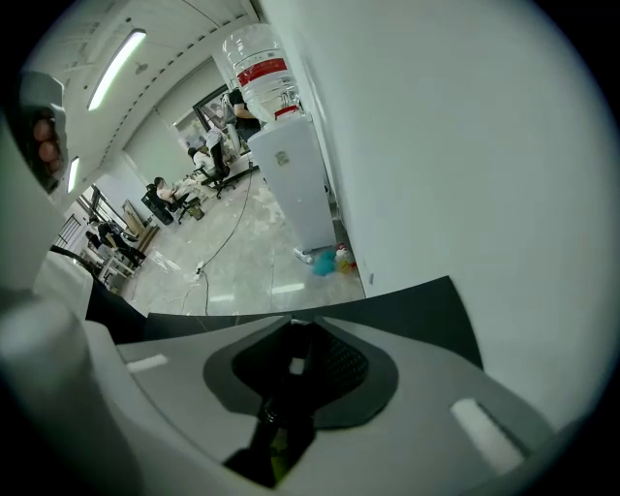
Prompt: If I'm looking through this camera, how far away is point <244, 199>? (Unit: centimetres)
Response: 241.5 cm.

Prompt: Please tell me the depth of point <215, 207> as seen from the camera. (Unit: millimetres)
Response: 2635 mm.

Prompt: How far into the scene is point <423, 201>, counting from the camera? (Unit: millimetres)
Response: 151 mm.

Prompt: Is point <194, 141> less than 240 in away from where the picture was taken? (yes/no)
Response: Yes.

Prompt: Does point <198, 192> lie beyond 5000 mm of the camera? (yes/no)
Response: No.

